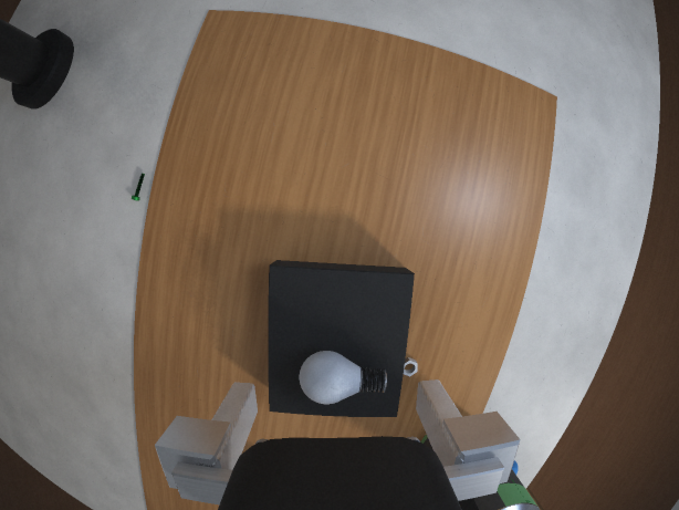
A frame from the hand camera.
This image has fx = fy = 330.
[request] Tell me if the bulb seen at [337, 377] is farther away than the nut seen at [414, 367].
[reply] no
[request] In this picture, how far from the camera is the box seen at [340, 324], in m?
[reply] about 0.219 m
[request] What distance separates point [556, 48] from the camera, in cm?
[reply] about 23.0 cm
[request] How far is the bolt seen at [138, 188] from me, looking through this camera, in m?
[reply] about 0.234 m
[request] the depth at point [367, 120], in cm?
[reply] about 23.5 cm
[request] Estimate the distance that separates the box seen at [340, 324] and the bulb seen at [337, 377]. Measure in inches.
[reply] about 1.6 in
